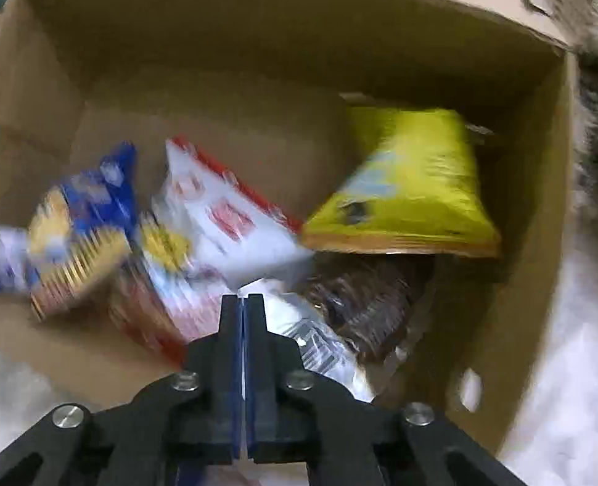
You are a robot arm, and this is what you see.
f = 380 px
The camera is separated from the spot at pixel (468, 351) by 6.8 inches.
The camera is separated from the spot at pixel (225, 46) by 7.5 inches.
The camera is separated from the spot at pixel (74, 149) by 9.0 inches.
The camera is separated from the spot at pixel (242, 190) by 7.5 inches.
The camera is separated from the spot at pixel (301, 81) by 8.7 inches.
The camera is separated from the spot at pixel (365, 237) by 5.7 inches.
